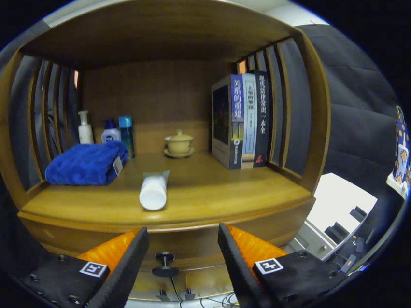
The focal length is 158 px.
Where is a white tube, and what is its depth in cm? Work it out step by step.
Position in the image: (153, 190)
Edge pixels: (140, 188), (167, 191)
Size in the image = √((167 - 140)² + (191 - 188)²) = 27 px
Actual size ≈ 3.6 cm
Depth = focal length · actual size / size in the image = 158 · 3.6 / 27 = 21.1 cm
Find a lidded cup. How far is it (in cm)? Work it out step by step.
Position in the image: (179, 143)
Edge pixels: (165, 144), (191, 144)
Size in the image = 191 - 165 = 26 px
Actual size ≈ 7.6 cm
Depth = focal length · actual size / size in the image = 158 · 7.6 / 26 = 46.2 cm
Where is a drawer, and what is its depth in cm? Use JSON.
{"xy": [185, 249], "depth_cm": 20.0}
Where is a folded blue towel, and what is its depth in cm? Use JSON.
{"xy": [87, 164], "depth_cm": 28.6}
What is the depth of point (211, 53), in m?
0.370
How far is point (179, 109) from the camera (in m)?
0.500
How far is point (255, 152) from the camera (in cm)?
35.0
